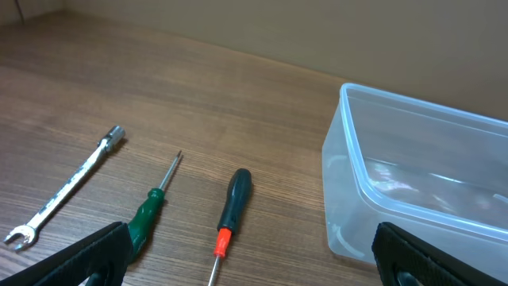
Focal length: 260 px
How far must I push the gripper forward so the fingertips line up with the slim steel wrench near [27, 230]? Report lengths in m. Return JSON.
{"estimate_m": 0.082}
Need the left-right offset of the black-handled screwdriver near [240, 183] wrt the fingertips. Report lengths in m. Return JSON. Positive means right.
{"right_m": -0.014}
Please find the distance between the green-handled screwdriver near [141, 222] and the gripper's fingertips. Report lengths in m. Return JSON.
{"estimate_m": 0.162}
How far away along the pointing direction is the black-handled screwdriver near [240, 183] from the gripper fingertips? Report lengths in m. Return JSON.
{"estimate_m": 0.153}
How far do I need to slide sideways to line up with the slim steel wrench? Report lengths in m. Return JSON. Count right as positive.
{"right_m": -0.182}
